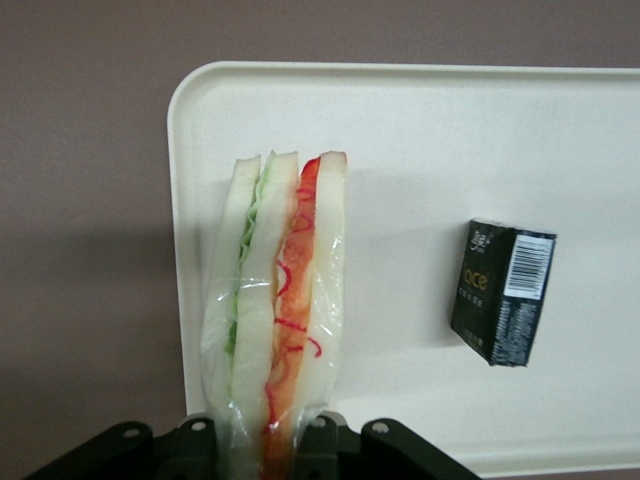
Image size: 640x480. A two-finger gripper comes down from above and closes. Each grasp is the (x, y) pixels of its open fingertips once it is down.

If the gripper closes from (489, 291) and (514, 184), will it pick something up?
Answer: No

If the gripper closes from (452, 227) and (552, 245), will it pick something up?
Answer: Yes

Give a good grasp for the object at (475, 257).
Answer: [[436, 274], [549, 301]]

